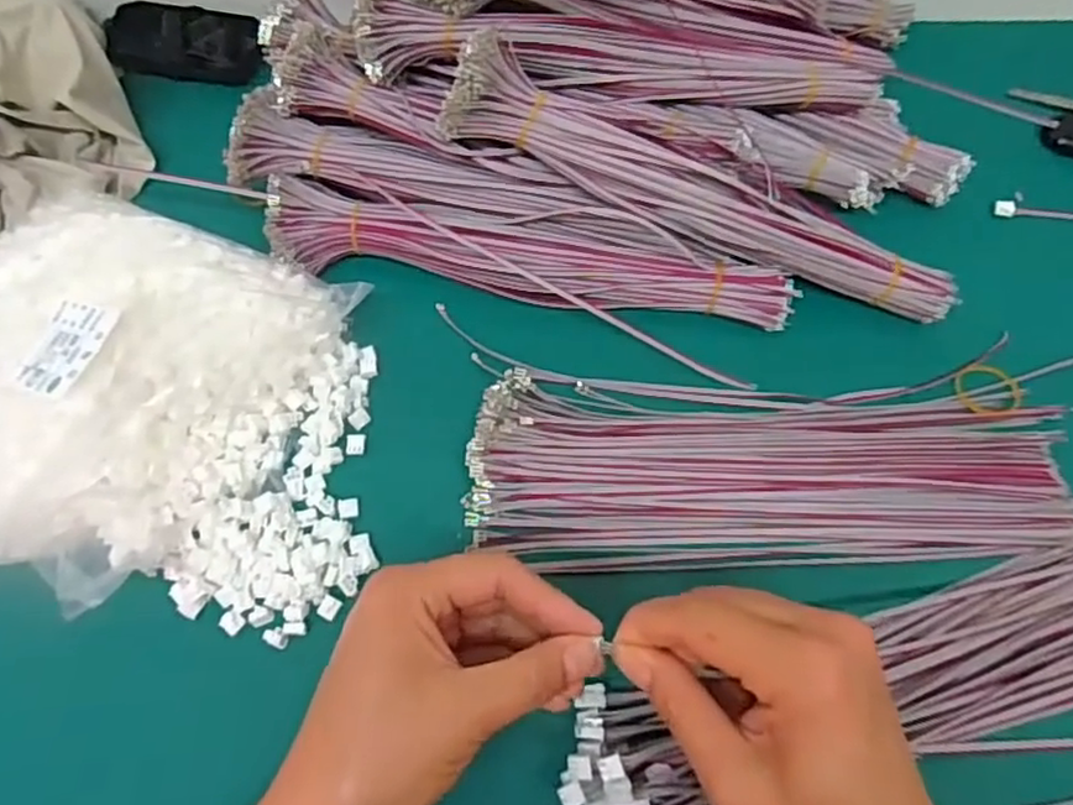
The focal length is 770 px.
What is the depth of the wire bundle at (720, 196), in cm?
41.6
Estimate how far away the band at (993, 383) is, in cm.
41.4
